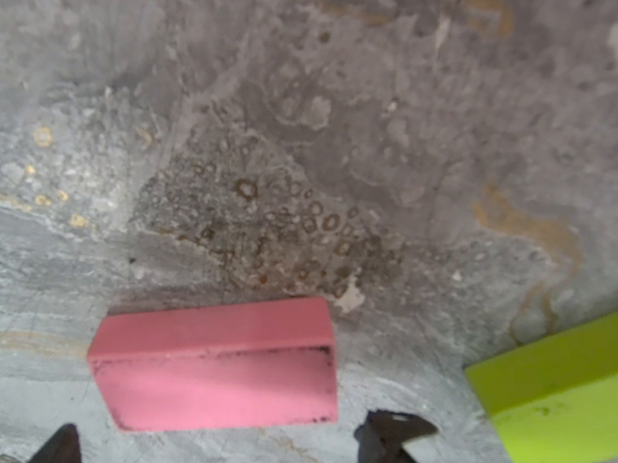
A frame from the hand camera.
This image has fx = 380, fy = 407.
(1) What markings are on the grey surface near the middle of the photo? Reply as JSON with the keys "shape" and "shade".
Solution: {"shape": "small rings", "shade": "dark brown"}
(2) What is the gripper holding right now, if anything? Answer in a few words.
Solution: Nothing, it's empty.
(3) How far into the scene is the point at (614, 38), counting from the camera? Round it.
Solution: About 8 centimetres
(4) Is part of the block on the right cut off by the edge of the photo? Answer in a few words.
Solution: Yes, it is.
